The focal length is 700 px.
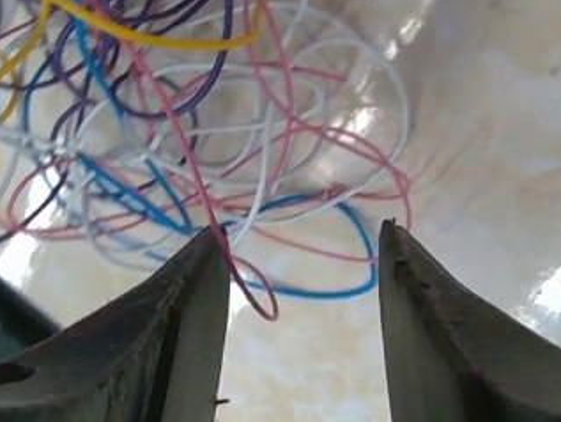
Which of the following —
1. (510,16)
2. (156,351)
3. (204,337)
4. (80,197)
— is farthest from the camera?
(80,197)

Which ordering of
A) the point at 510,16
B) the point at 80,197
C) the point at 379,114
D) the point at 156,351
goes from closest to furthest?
the point at 156,351 < the point at 510,16 < the point at 379,114 < the point at 80,197

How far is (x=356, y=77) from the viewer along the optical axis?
19.9 cm

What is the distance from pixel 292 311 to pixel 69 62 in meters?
0.112

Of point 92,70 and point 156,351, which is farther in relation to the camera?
point 92,70

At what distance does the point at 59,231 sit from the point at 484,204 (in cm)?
15.6

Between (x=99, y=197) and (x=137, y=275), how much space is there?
3.2 cm

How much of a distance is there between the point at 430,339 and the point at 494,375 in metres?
0.015

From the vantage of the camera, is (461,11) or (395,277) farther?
(461,11)

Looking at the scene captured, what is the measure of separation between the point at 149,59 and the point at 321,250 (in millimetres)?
83

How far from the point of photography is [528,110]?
0.185 metres

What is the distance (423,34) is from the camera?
18.7 centimetres

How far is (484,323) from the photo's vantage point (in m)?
0.092

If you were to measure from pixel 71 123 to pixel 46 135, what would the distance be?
0.49 inches

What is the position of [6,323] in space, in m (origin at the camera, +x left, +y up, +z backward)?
(0.111, -0.045, -0.293)

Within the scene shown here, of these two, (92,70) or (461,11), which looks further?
(92,70)

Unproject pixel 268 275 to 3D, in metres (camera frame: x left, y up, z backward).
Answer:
(0.004, -0.021, -0.238)

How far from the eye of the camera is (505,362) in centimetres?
7.9

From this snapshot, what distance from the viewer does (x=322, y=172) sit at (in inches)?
8.47

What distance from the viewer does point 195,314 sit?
0.103m

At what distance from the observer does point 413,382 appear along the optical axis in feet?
0.330

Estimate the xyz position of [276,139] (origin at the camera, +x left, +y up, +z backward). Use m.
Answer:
(0.001, 0.023, -0.216)

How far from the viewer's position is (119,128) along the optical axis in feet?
0.775
